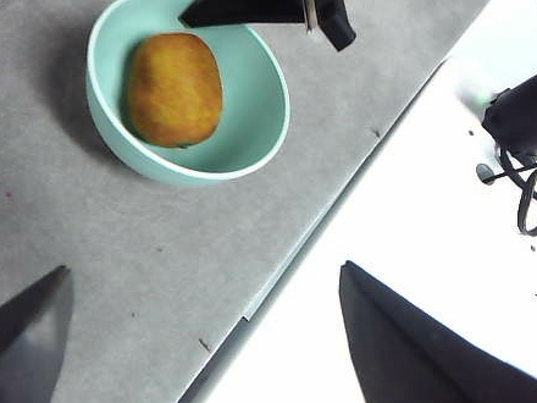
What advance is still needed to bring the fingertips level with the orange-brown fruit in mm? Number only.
208
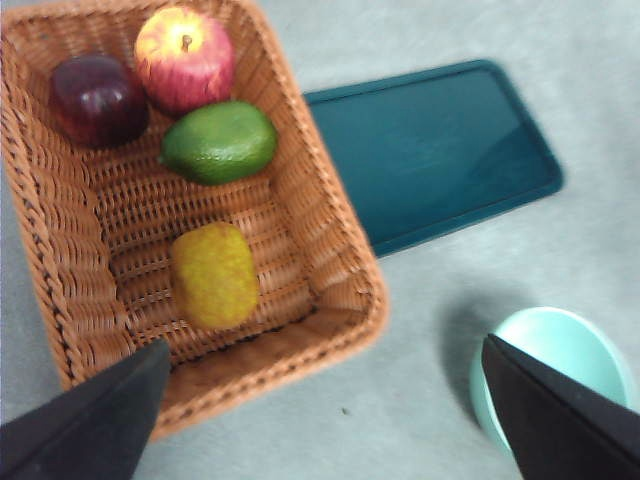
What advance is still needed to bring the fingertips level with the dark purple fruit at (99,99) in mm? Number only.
206
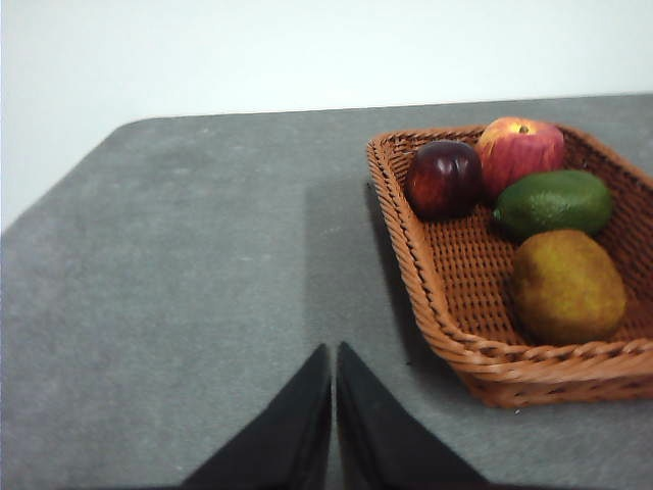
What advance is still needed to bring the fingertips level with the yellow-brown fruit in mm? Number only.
120
